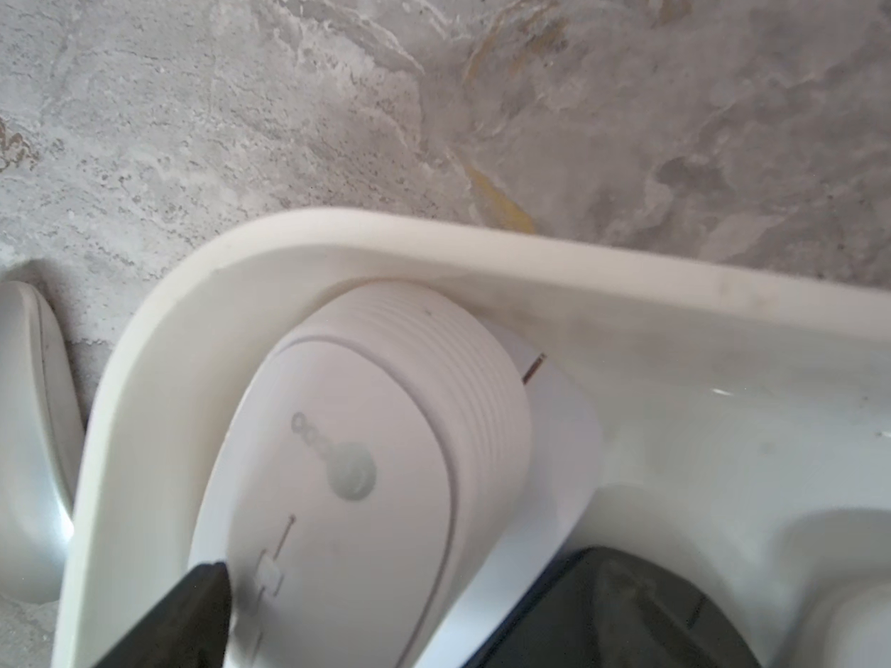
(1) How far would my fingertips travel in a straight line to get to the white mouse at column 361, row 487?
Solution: Around 2.6cm.
